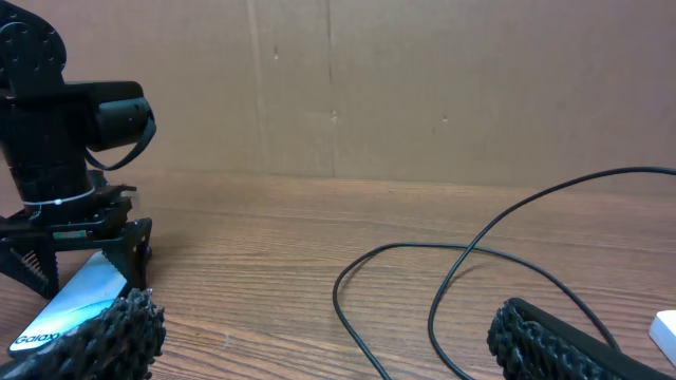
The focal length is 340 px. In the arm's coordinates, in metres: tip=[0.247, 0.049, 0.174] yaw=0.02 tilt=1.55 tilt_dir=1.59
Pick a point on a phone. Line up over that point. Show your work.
Phone: at (97, 284)
Going straight down, the gripper lands: below the picture
Gap right in the picture: about -0.278 m
Gap up in the picture: about 0.228 m
Picture right, in the arm's axes = (cos(yaw), sin(yaw)) = (cos(0.02), sin(0.02)) = (1.000, 0.020)
Picture up, in the arm's axes = (-sin(yaw), cos(yaw)) = (-0.020, 1.000)
Move = gap right * picture right + gap up * picture up = -0.278 * (1.000, 0.020) + 0.228 * (-0.020, 1.000) = (-0.283, 0.222) m
Target = tip + move = (0.247, 0.049) + (-0.283, 0.222) = (-0.036, 0.271) m
Length of the move = sqrt((-0.283)^2 + 0.222^2) = 0.360 m
Lined up already (within 0.02 m)? 0.360 >= 0.02, so no
